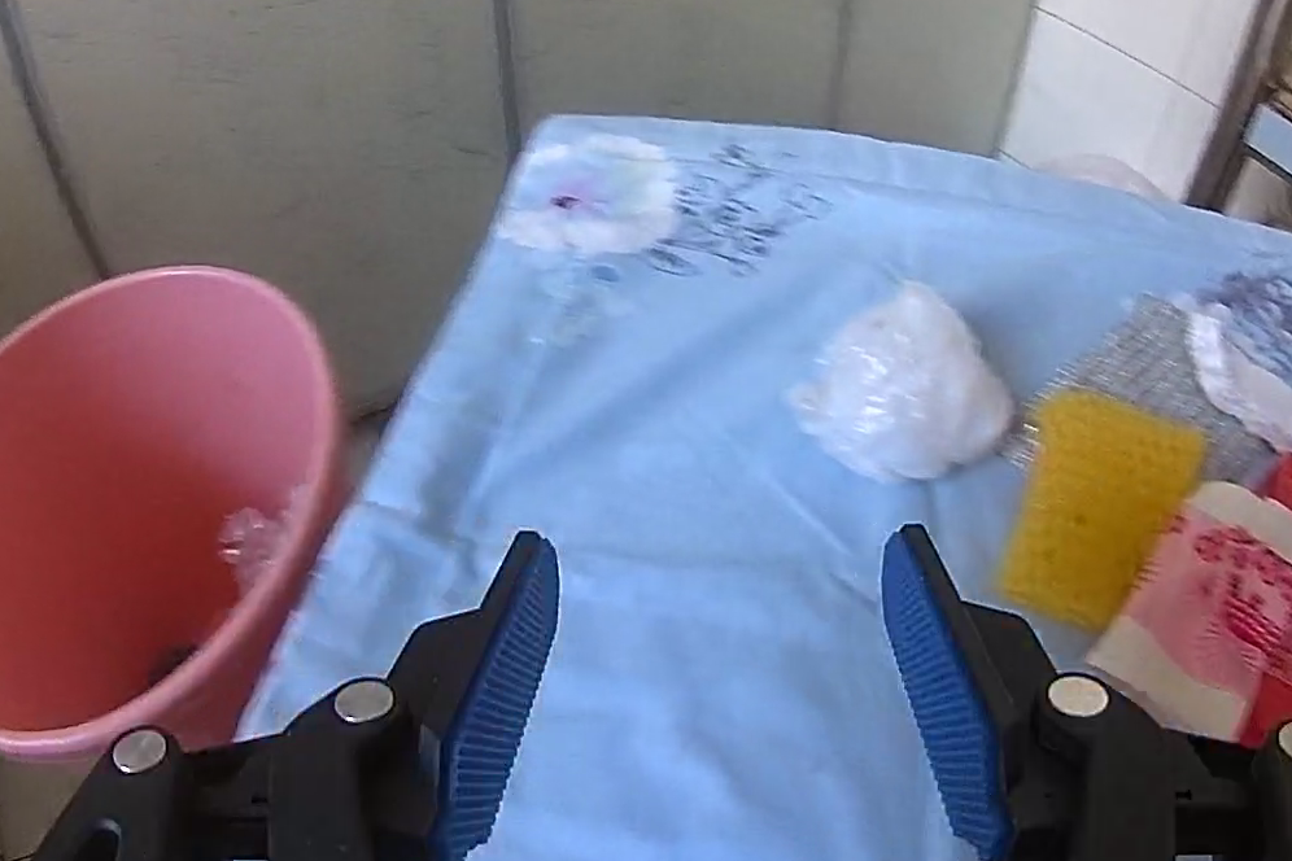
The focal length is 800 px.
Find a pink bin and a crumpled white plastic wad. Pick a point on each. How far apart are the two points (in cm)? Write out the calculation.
Pink bin: at (82, 505), depth ≈ 29.8 cm
Crumpled white plastic wad: at (899, 388), depth ≈ 22.4 cm
Gap across the image ≈ 37.8 cm
Depth gap = 29.8 − 22.4 = 7.4 cm
Distance = √(gap across the image² + depth gap²) = √(37.8² + 7.4²) = 38.5 cm
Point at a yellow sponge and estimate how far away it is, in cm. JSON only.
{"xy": [1100, 505], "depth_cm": 22.8}
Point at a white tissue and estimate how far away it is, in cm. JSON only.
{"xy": [1265, 396], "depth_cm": 26.4}
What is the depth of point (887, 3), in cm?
86.1
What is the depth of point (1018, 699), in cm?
7.9
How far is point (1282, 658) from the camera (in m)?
0.178
